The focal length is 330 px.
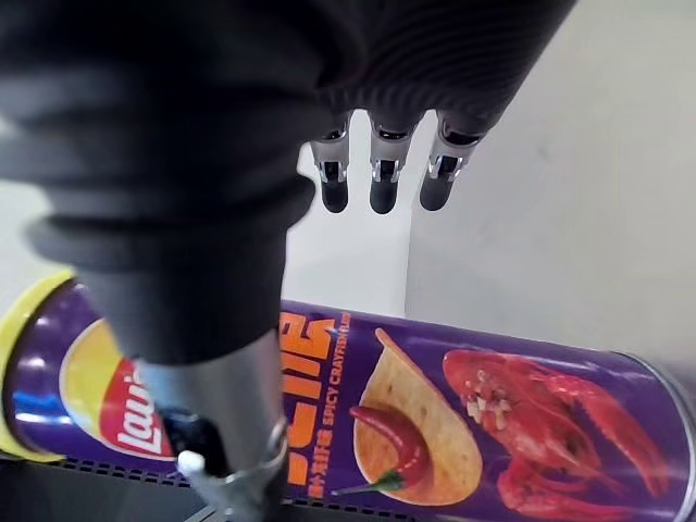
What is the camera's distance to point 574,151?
0.205 metres

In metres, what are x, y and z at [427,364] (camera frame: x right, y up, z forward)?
(0.024, -0.025, 0.090)

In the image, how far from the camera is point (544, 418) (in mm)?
87

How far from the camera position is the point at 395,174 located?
0.164 meters

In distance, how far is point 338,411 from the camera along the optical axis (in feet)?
0.284

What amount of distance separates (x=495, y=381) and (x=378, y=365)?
32 mm

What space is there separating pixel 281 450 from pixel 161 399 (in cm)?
2.9

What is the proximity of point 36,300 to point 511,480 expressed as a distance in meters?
0.133

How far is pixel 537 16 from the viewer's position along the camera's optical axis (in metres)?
0.054

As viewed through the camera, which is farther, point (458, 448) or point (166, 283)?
point (458, 448)

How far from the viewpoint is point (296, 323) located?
0.092 metres

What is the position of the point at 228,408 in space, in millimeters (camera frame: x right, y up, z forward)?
(-21, -26, 62)

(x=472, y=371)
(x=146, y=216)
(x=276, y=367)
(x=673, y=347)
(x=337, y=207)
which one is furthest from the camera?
(x=337, y=207)

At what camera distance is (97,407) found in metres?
0.084

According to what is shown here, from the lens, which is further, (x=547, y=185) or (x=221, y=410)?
(x=547, y=185)

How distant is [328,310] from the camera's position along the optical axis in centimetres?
9.8

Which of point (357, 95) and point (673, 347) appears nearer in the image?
point (357, 95)

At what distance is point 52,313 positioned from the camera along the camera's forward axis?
0.085m

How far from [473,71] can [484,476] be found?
0.318ft

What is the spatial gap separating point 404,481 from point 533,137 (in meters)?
0.270

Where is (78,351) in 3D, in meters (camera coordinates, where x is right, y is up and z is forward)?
(-0.067, -0.020, 0.084)

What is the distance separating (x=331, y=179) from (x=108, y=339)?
4.78 inches

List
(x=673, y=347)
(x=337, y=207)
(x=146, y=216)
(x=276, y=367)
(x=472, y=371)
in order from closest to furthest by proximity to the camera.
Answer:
(x=146, y=216) → (x=276, y=367) → (x=472, y=371) → (x=673, y=347) → (x=337, y=207)
